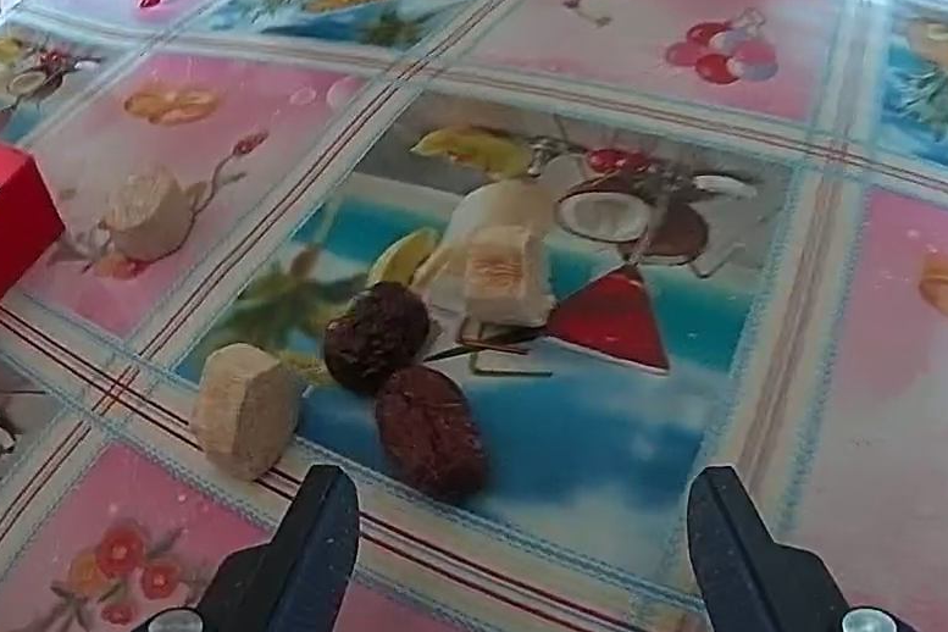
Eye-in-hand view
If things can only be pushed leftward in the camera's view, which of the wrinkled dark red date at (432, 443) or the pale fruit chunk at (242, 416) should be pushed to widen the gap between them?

the pale fruit chunk

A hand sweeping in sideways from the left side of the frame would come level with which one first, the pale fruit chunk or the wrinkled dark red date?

the pale fruit chunk

